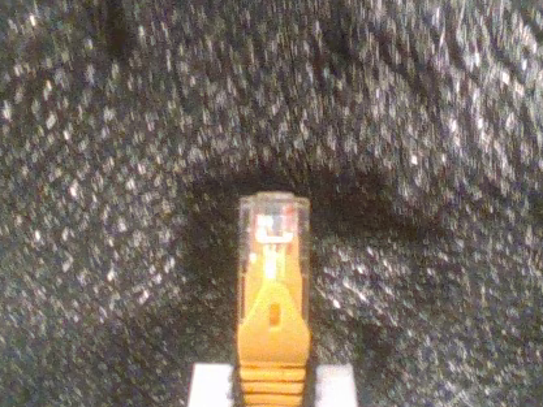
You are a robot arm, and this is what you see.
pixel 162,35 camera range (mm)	370
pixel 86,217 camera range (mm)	356
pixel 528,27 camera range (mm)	367
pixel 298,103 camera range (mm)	364
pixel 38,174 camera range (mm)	360
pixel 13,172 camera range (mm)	361
